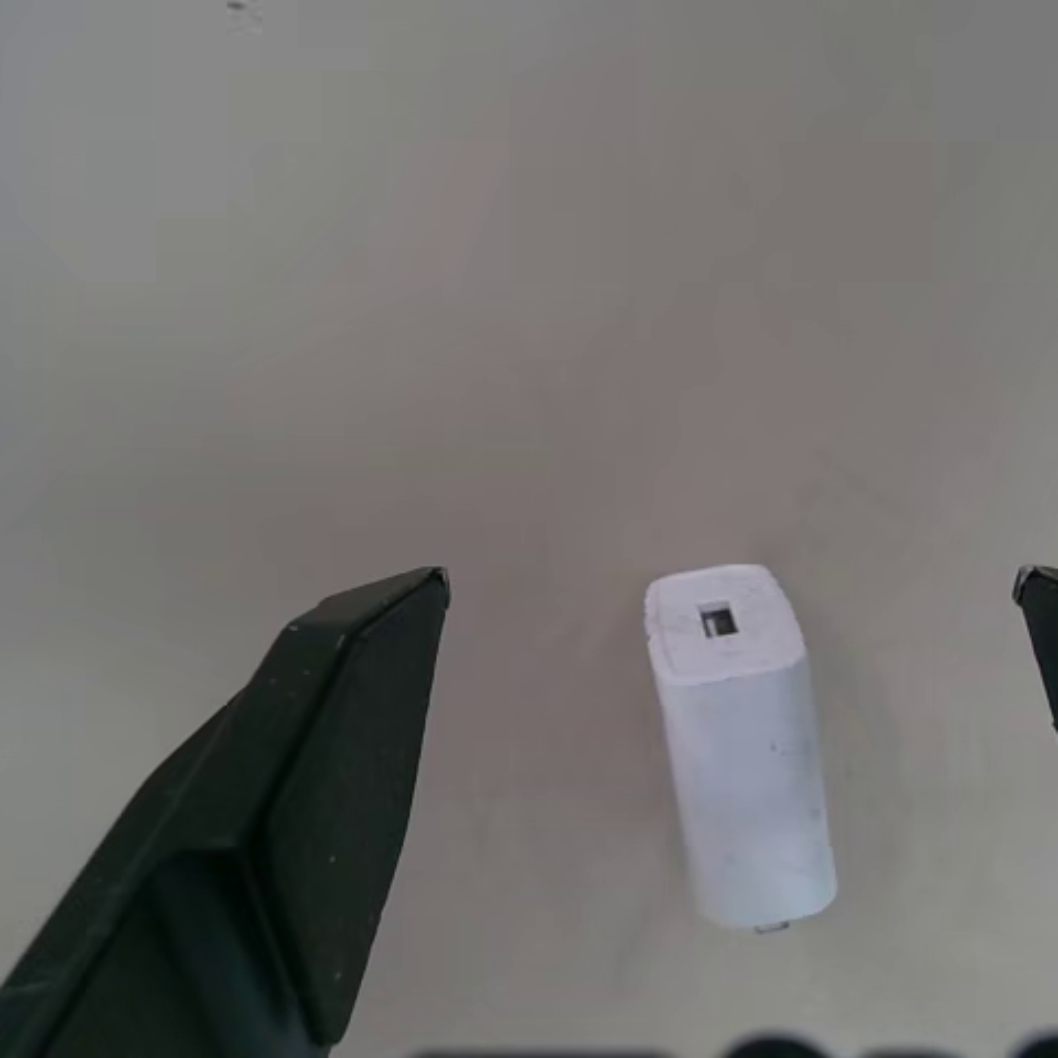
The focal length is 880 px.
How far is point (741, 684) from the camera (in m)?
0.122
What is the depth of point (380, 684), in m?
0.081
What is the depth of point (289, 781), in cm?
6.2
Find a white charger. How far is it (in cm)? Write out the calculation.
Location: (741, 750)
Opposite edges: (712, 566), (778, 926)
Span in the image = √((778 - 712)² + (926 - 566)²) = 366 px
Physical span ≈ 5.6 cm
Distance from the camera = focal length · physical span / span in the image = 880 · 5.6 / 366 = 13.5 cm
